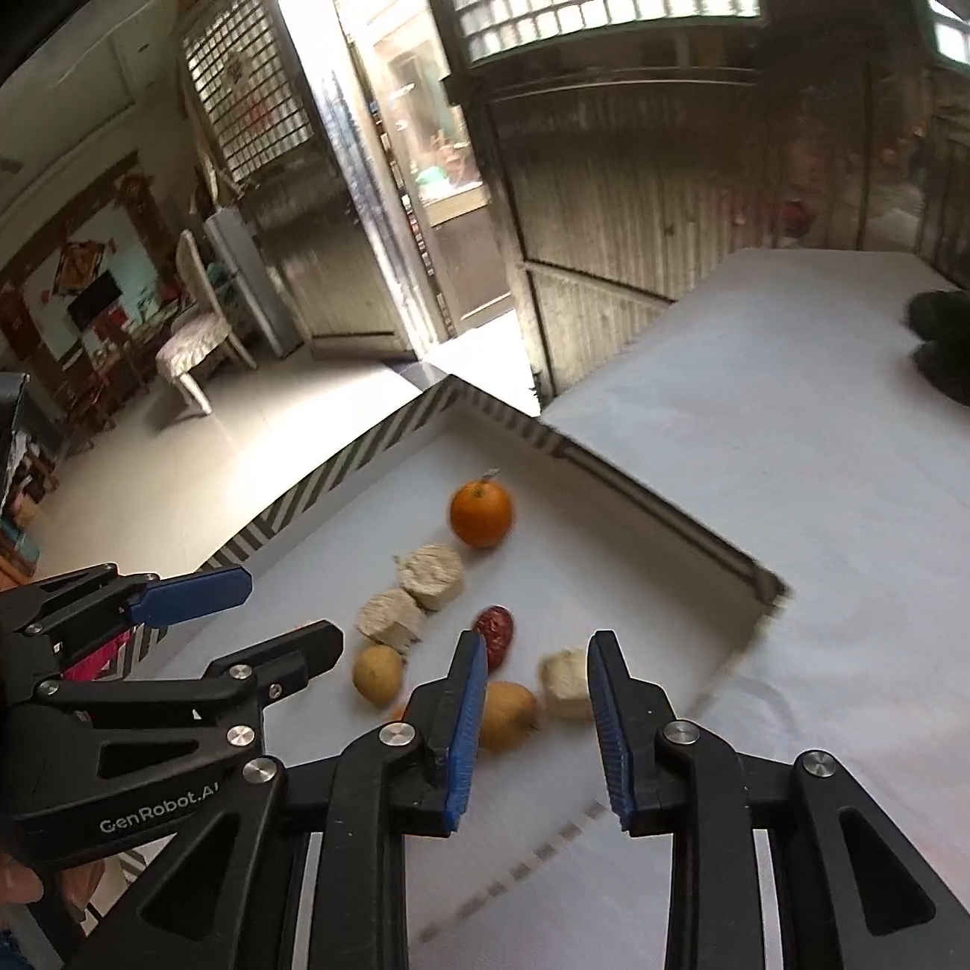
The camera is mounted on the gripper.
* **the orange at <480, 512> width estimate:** 0.032m
